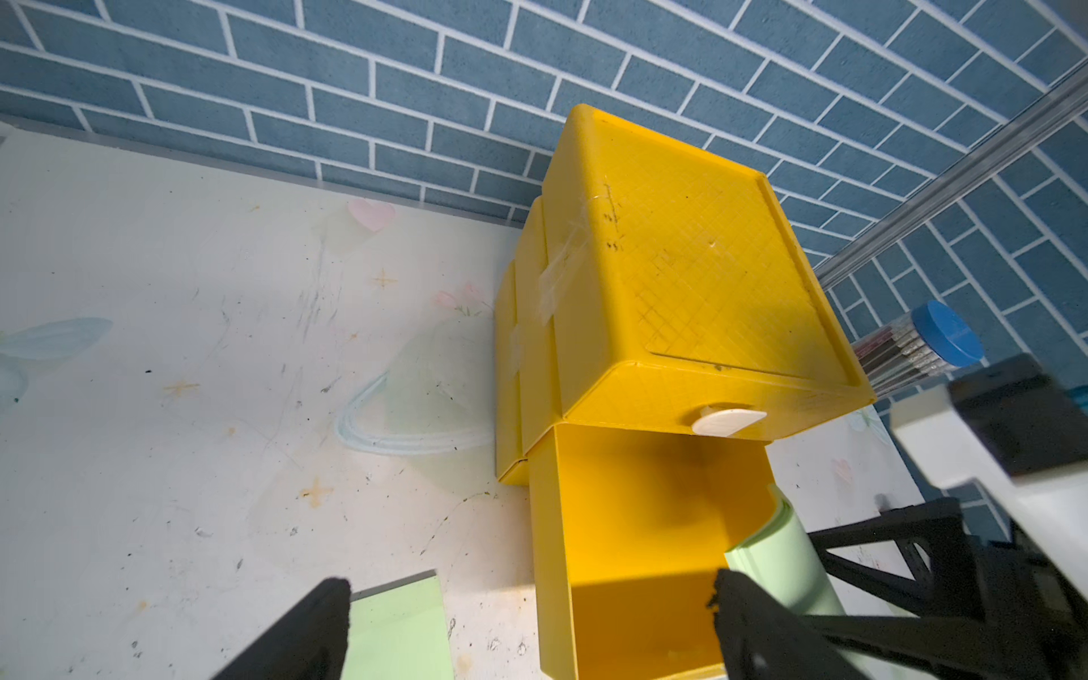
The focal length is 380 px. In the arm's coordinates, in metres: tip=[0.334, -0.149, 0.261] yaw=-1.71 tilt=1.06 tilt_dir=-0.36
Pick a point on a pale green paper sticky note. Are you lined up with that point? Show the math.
Pale green paper sticky note: at (398, 643)
Spot straight below the gripper: (415, 602)
Offset right in the image ≈ -0.009 m
Offset up in the image ≈ -0.024 m
Image right, in the arm's axes = (cos(yaw), sin(yaw)) = (cos(-1.71), sin(-1.71)) = (-0.139, -0.990)
Image up, in the arm's axes = (-sin(yaw), cos(yaw)) = (0.990, -0.139)
Move = offset right × image right + offset up × image up = -0.009 × (-0.139, -0.990) + (-0.024) × (0.990, -0.139) = (-0.023, 0.012) m
Goal = tip + move = (0.334, -0.149) + (-0.023, 0.012) = (0.311, -0.137) m
Length of the move = √((-0.023)² + 0.012²) = 0.026 m
Lined up (within 0.02 m)? 0.026 ≥ 0.02, so no
